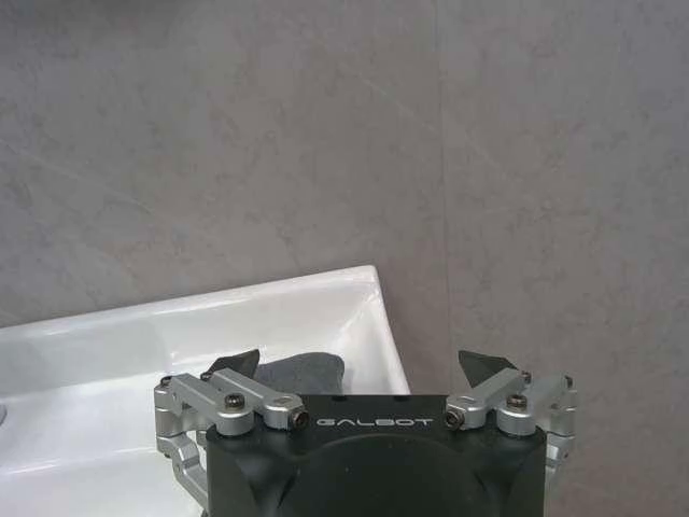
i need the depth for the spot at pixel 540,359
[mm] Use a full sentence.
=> Measured from the camera, the spot at pixel 540,359 is 513 millimetres away.
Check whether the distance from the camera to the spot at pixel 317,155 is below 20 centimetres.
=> no
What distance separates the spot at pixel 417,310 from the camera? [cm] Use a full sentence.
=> The spot at pixel 417,310 sits 46.3 centimetres from the camera.
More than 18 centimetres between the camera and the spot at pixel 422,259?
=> yes
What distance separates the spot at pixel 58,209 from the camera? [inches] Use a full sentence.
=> The distance from the camera to the spot at pixel 58,209 is 14.7 inches.
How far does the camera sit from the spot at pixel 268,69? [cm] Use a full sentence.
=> From the viewpoint of this photo, the spot at pixel 268,69 is 34.1 centimetres away.
